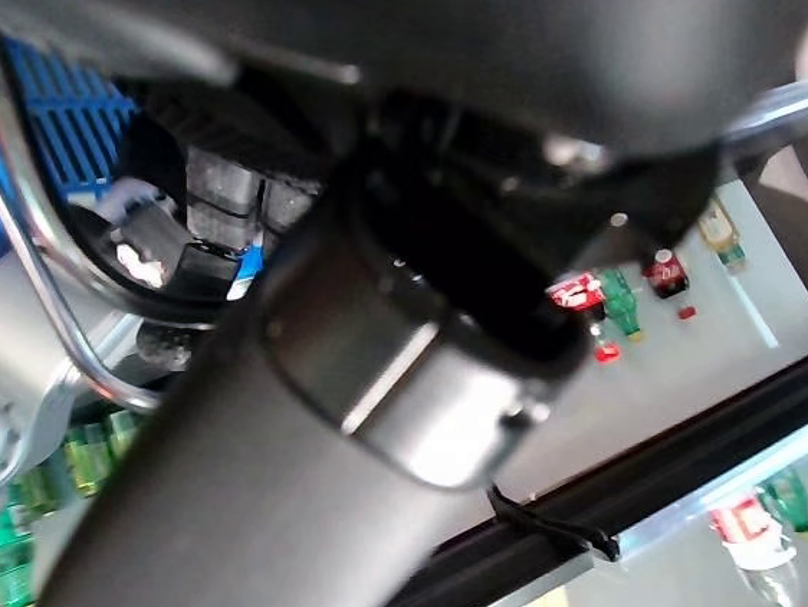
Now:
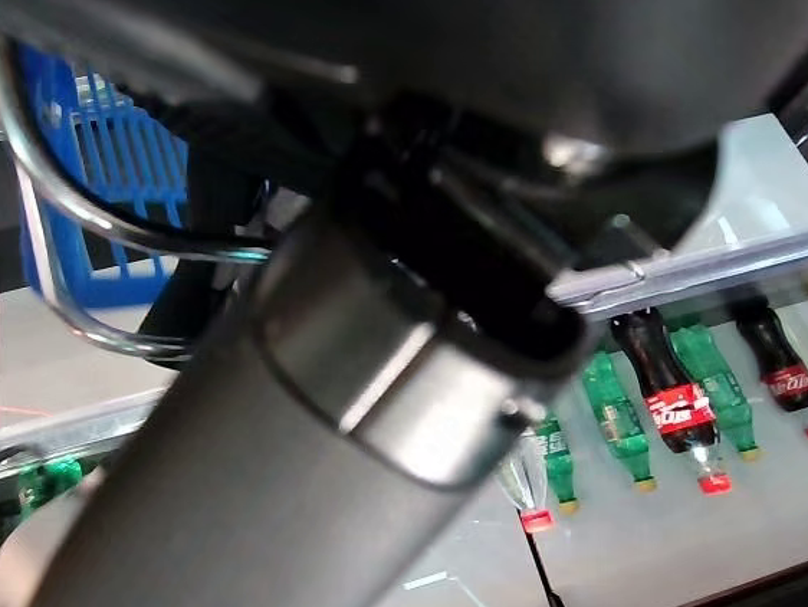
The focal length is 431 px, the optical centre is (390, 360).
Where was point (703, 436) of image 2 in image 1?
[596, 316]
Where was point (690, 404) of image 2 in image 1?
[585, 288]
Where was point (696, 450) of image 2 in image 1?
[591, 329]
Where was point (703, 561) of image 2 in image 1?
[603, 429]
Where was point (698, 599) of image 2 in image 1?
[600, 460]
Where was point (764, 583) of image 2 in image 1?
[650, 439]
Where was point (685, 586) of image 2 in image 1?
[589, 451]
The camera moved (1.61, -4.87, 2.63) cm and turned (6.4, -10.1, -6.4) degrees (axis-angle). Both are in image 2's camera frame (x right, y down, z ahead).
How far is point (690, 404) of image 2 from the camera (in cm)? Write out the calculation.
Match in image 1: (585, 288)
Lens distortion: small
Corrected for the turn = (585, 288) rotated by (-6.4, 10.1, 6.4) degrees = (688, 361)
Disparity in y = 361 - 404 = -43 px
Pixels from centre = 361 - 360 = 1 px
Depth = (focal length · move down - pixels from centre · move ahead) / disparity = (431 · (-4.87) - 1 · 2.63) / (-43) = (-2098.97 - 2.63) / (-43) = -2101.6 / (-43) = 48.9 cm
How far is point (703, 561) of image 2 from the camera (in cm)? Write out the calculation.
Match in image 1: (603, 429)
Lens distortion: small
Corrected for the turn = (603, 429) rotated by (-6.4, 10.1, 6.4) degrees = (702, 522)
Disparity in y = 522 - 561 = -39 px
Pixels from centre = 522 - 360 = 162 px
Depth = (focal length · move down - pixels from centre · move ahead) / disparity = (431 · (-4.87) - 162 · 2.63) / (-39) = (-2098.97 - 426.06) / (-39) = -2525.03 / (-39) = 64.7 cm
